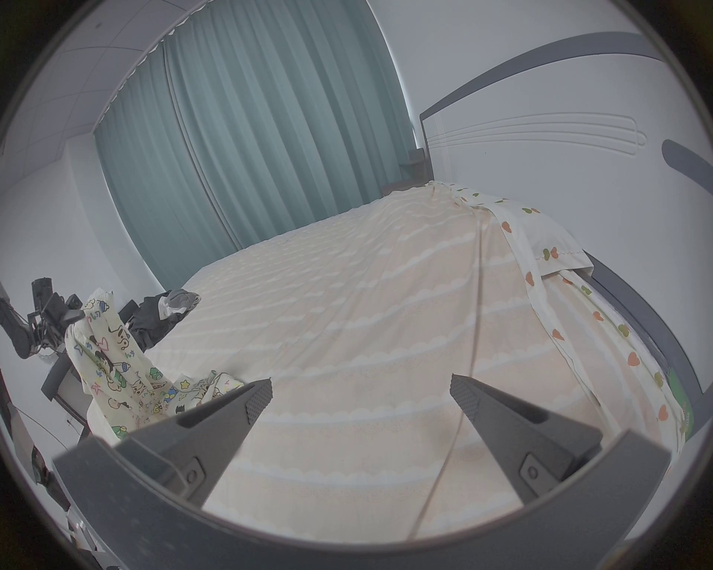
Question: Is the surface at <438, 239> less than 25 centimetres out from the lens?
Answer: No.

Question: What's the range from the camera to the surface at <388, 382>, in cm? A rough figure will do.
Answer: Depth: 24 centimetres.

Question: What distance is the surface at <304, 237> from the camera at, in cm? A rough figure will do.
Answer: It's about 100 centimetres away.

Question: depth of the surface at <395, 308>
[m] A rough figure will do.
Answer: 0.31 metres or so.

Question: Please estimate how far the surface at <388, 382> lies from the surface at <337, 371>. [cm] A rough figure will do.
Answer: Somewhere around 8 centimetres.

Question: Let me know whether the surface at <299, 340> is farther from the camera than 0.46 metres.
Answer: No.

